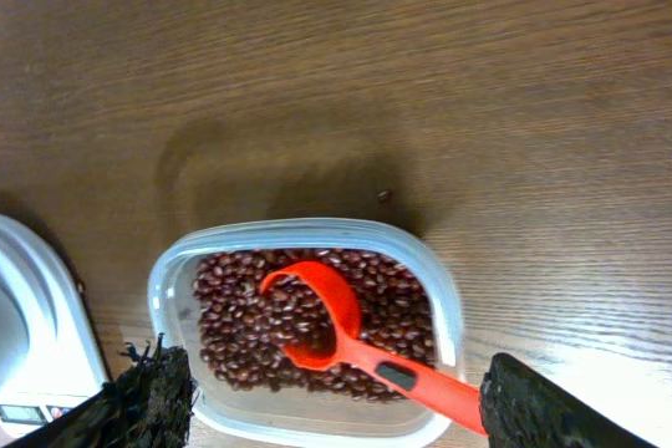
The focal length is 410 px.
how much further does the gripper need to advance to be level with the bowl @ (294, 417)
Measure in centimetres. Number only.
8.7
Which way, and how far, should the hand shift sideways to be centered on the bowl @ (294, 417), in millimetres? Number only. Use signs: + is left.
+27
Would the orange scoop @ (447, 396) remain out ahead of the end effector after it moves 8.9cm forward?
no
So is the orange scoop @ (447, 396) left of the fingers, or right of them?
right
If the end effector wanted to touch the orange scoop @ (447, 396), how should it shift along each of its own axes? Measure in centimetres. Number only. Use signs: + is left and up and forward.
(-4.5, -6.8, +5.4)
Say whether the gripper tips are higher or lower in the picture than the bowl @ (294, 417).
higher
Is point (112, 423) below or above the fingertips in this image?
below
